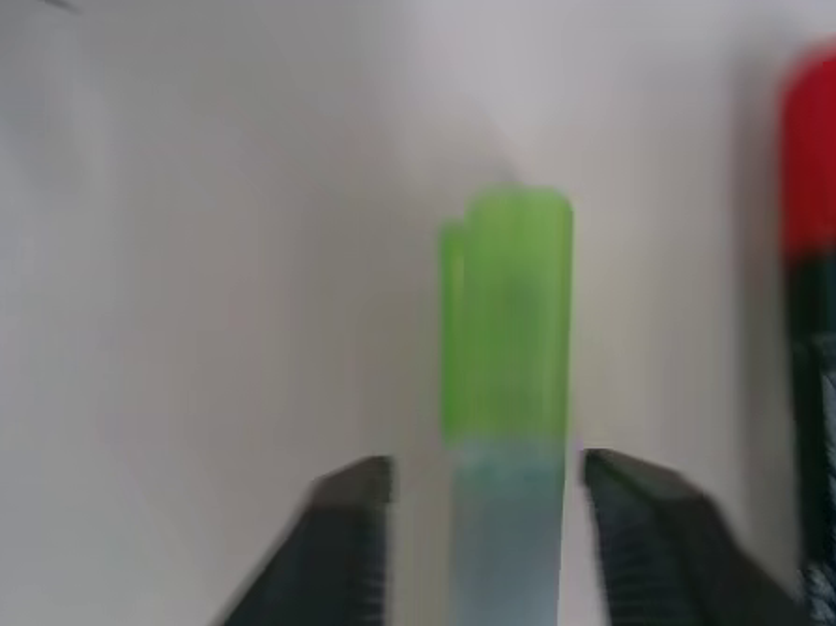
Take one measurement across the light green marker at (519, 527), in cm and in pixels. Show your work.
Real size ≈ 1.5 cm
Edge pixels: (454, 527), (560, 528)
Size in pixels = √((560 - 454)² + (528 - 527)²) = 106 px
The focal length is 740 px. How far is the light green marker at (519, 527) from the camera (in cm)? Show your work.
Distance from the camera = focal length · real size / size in pixels = 740 · 1.5 / 106 = 10.5 cm
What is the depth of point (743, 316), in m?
0.119
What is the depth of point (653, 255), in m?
0.121
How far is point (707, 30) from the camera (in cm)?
12.3
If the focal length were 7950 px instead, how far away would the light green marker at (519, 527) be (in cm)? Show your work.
Distance from the camera = focal length · real size / size in pixels = 7950 · 1.5 / 106 = 112.5 cm
